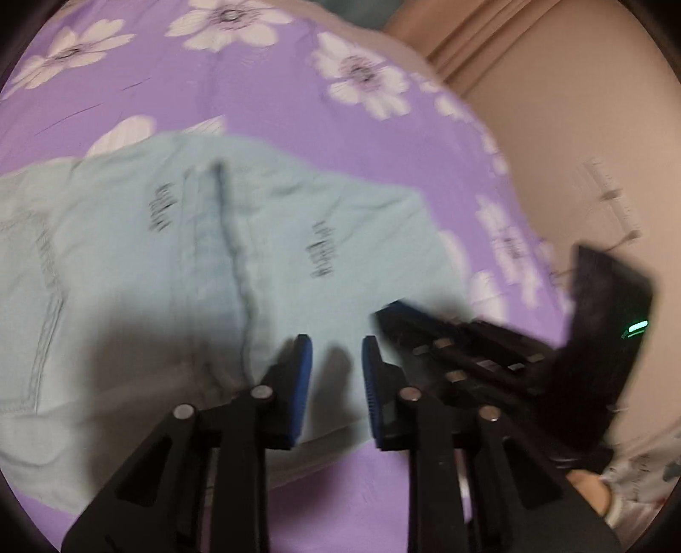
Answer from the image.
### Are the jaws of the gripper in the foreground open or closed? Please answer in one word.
Open

### Please determine how far apart the purple floral bedsheet near 239,84 and the spot at 309,64 are.
15.6 cm

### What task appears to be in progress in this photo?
Grippers appear to be handling a light blue garment laid out on a bed.

### how far is it the spot at 341,209 to the spot at 169,182
12.6 cm

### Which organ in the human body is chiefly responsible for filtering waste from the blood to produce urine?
The kidney

### Please tell me whether the purple floral bedsheet near 239,84 or the spot at 270,291 is farther from the camera.
the purple floral bedsheet near 239,84

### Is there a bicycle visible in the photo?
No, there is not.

### The spot at 369,318 closer than 9.8 cm to the lens?
no

